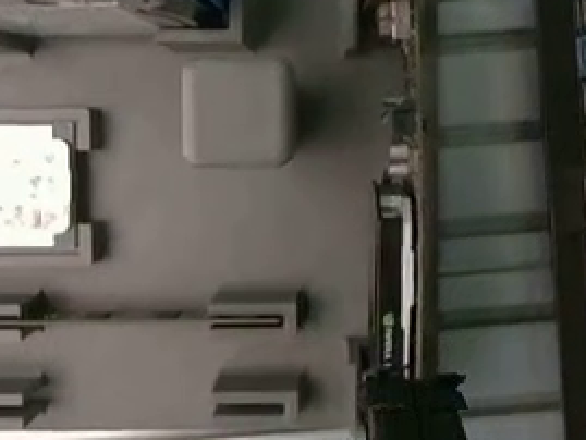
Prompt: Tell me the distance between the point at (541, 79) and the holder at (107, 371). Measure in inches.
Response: About 8.7 in.

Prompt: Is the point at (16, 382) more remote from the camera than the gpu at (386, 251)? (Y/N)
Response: Y.

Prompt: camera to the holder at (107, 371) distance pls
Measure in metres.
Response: About 0.379 m.

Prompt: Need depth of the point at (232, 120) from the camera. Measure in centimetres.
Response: About 22.5 cm.

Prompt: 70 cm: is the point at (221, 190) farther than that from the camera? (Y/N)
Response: N.

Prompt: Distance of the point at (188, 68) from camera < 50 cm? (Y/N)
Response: Y.

